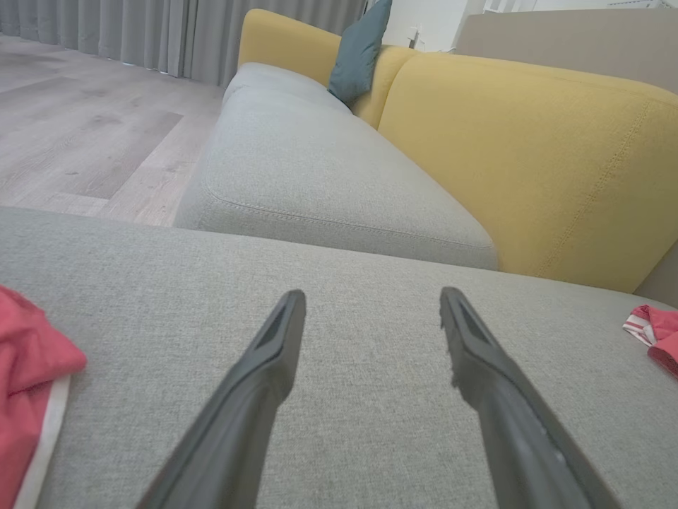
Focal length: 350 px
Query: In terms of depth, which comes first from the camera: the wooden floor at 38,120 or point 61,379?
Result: point 61,379
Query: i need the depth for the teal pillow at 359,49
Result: around 166.8 centimeters
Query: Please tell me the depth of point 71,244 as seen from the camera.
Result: around 27.2 centimeters
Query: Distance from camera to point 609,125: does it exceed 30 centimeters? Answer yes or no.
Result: yes
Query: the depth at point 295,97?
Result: around 131.8 centimeters
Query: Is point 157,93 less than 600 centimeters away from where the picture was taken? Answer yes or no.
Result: yes
